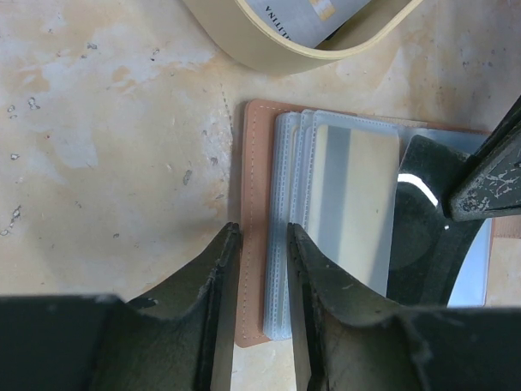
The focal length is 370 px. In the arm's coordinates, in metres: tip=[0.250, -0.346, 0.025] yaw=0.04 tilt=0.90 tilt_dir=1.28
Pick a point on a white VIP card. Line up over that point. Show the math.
White VIP card: pixel (306, 7)
Where the gripper would land: (255, 230)
Offset right in the image ≈ 0.016 m
Offset up in the image ≈ 0.089 m
Image right, in the arm's axes = (cos(yaw), sin(yaw)) = (cos(0.04), sin(0.04)) = (0.999, 0.040)
Image up, in the arm's axes = (-sin(yaw), cos(yaw)) = (-0.040, 0.999)
Move = offset right × image right + offset up × image up = 0.016 × (0.999, 0.040) + 0.089 × (-0.040, 0.999) = (0.012, 0.090) m
Target = tip + move = (0.250, -0.346) + (0.012, 0.090) = (0.262, -0.256) m
Length of the move = √(0.012² + 0.090²) = 0.091 m
Already lined up (within 0.02 m)? 0.091 ≥ 0.02, so no
